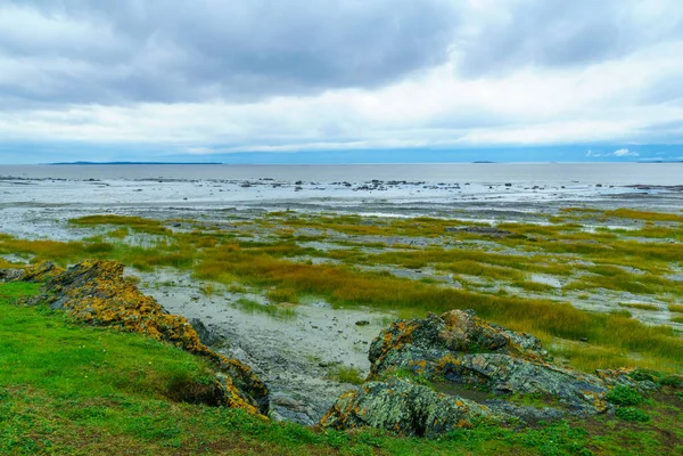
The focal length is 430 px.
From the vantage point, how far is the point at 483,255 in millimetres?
33344

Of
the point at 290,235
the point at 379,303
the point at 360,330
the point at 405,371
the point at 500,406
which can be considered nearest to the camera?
the point at 500,406

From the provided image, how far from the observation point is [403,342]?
11.9m

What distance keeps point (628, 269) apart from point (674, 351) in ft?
54.2

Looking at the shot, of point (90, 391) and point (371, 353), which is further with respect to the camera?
point (371, 353)

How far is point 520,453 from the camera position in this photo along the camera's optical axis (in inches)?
284

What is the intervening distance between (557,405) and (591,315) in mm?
12510

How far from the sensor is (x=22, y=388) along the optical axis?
26.2 feet

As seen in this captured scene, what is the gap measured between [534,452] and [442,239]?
36472 mm

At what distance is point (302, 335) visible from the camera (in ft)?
56.7

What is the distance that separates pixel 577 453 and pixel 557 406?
5.53ft

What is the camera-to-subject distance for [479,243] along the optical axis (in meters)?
41.0

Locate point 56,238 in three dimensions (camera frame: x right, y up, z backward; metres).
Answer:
(-26.38, -1.00, -39.94)

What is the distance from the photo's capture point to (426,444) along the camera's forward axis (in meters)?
7.46

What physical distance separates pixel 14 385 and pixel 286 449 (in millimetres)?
5336

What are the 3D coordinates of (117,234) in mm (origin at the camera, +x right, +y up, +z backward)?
(-21667, -606, -41812)

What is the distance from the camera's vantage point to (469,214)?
67875mm

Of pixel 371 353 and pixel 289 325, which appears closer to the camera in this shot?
pixel 371 353

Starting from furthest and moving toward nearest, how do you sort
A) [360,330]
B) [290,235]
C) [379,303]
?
[290,235] > [379,303] > [360,330]

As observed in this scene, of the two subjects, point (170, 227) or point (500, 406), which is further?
point (170, 227)

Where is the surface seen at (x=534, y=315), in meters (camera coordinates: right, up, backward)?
(8.65, -3.91, -19.36)

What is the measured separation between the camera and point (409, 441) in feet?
24.6

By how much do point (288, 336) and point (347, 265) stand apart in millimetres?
13707
